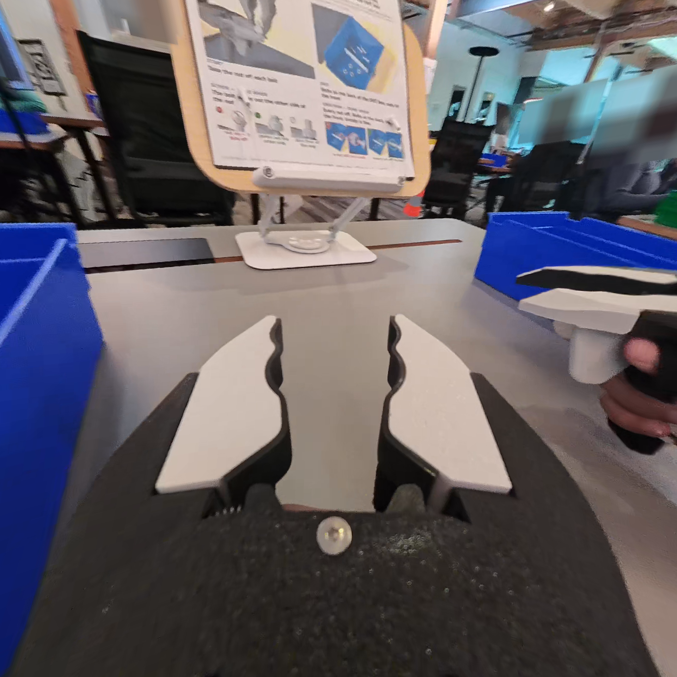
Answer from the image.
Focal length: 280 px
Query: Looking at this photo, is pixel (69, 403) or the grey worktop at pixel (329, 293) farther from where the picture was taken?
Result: grey worktop at pixel (329, 293)
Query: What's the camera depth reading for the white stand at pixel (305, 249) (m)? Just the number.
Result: 0.490
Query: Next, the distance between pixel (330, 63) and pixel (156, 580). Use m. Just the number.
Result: 0.500
